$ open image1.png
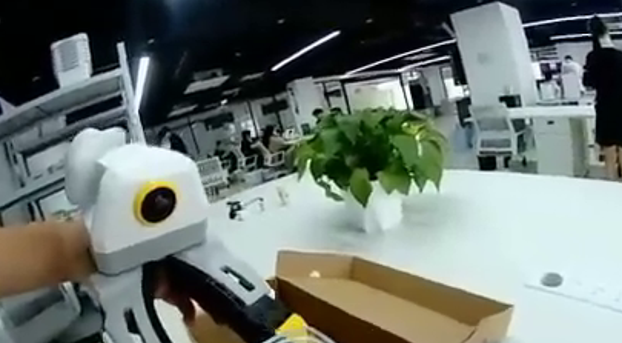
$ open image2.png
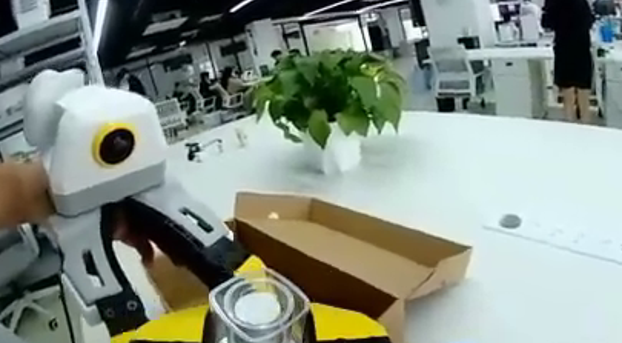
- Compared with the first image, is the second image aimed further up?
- No.
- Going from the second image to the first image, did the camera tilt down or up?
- Up.
